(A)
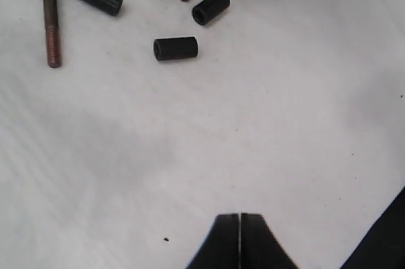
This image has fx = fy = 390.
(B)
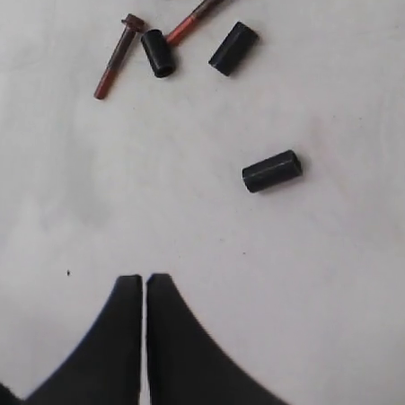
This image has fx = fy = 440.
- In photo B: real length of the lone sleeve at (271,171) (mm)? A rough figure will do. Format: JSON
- {"result_mm": 36}
